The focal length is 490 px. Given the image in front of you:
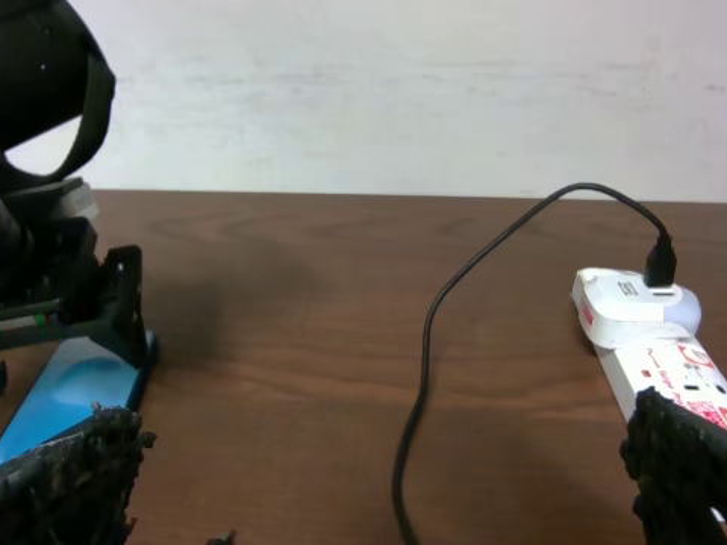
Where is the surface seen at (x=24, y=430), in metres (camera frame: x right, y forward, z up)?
(-0.208, 0.303, -0.097)

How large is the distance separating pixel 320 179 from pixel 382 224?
132 mm

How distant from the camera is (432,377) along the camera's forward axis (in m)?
0.34

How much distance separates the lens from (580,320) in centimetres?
35.8

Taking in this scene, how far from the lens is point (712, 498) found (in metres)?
0.07

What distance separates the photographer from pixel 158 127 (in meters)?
0.62

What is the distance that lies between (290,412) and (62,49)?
23.4 cm

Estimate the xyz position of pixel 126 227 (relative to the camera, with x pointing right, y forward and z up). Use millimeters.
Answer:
(-273, 567, 52)

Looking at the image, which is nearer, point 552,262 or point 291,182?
point 552,262

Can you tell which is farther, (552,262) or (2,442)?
(552,262)

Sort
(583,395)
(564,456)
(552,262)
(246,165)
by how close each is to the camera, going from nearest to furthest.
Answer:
(564,456), (583,395), (552,262), (246,165)

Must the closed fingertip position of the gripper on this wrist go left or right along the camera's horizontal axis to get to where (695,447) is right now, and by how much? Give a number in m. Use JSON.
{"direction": "right", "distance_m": 0.050}

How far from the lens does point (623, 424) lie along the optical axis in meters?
0.30

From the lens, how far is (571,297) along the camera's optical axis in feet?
1.36

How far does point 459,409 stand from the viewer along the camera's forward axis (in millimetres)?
317

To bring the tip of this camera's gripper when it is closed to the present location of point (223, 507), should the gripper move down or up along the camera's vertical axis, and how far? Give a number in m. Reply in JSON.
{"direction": "down", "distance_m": 0.093}

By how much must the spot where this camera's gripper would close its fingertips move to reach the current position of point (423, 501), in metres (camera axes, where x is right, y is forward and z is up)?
(0.031, 0.168, -0.089)

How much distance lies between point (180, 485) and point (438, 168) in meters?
0.45

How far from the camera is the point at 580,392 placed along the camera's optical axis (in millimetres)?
325

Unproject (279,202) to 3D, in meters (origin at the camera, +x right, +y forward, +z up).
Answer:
(-0.104, 0.611, 0.087)

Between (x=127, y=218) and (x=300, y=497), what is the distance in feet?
1.46

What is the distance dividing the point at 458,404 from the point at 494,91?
1.239ft

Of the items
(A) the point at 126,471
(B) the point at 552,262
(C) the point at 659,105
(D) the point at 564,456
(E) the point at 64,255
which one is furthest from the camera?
(C) the point at 659,105

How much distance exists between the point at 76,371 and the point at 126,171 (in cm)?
39.5

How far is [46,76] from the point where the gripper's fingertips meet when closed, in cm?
22.5

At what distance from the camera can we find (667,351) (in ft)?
1.02

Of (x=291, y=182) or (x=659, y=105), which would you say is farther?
(x=291, y=182)
